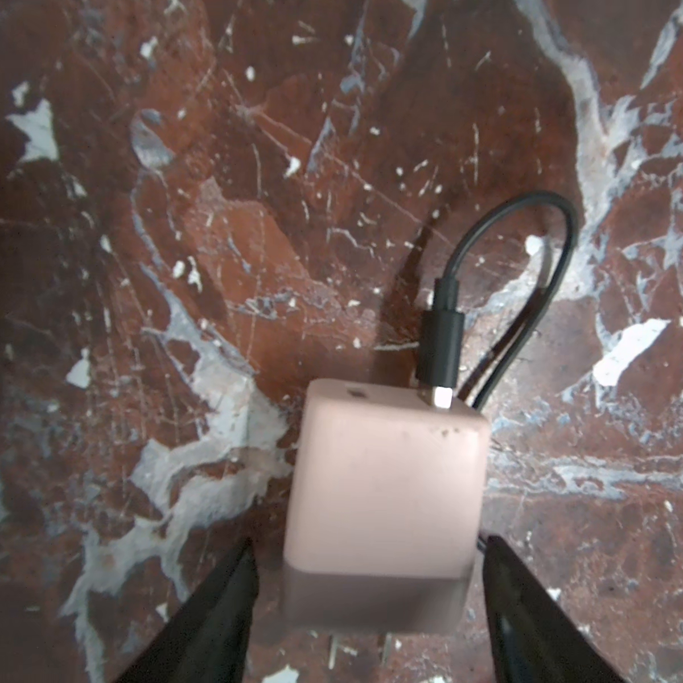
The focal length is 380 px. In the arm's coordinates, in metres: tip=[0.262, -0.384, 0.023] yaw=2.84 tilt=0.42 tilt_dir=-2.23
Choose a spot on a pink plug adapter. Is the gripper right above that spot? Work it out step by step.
Pink plug adapter: at (389, 475)
Spot straight below the gripper: (366, 556)
Gap right in the image ≈ 0.002 m
Gap up in the image ≈ 0.026 m
Image right, in the arm's axes = (cos(yaw), sin(yaw)) = (cos(2.84), sin(2.84)) = (-0.955, 0.297)
Image up, in the arm's axes = (-sin(yaw), cos(yaw)) = (-0.297, -0.955)
Move = gap right × image right + gap up × image up = 0.002 × (-0.955, 0.297) + 0.026 × (-0.297, -0.955) = (-0.010, -0.024) m
Target = tip + move = (0.262, -0.384) + (-0.010, -0.024) = (0.252, -0.408) m
Length of the move = √((-0.010)² + (-0.024)²) = 0.026 m
Lined up (within 0.02 m)? 0.026 ≥ 0.02, so no
